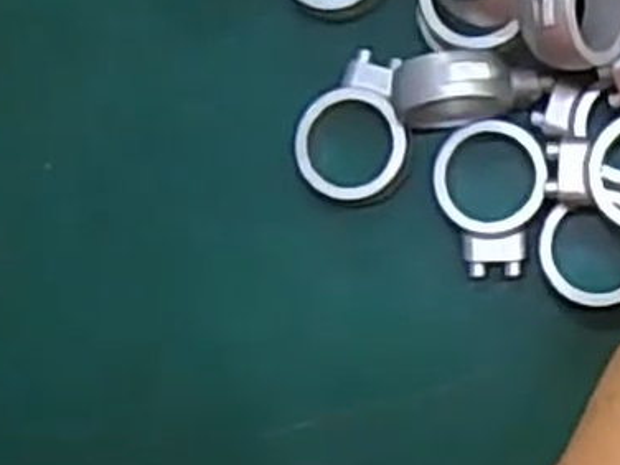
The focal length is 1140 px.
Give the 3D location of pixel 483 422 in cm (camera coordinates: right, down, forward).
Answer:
(3.9, 4.3, 25.7)

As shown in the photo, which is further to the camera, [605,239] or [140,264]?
[140,264]

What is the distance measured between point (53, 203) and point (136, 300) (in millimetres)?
31

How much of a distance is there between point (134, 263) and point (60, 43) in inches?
2.27

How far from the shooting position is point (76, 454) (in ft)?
0.935

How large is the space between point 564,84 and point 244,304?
0.091 metres

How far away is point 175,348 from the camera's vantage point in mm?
281

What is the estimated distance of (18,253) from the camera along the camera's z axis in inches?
11.41

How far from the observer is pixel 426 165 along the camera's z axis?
9.96 inches

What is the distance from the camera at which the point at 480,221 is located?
24.6cm

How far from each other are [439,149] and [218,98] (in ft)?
0.190

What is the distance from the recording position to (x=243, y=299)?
0.900 ft

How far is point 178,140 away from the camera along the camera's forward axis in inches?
11.06

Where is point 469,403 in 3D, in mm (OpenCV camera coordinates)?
(36, 38, 256)

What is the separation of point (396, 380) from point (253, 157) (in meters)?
0.062

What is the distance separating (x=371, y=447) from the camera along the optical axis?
0.858 feet

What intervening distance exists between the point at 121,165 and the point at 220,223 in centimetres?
2.9

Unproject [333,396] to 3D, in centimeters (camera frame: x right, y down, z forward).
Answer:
(0.6, 3.7, 26.5)

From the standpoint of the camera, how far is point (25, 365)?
29.0 centimetres
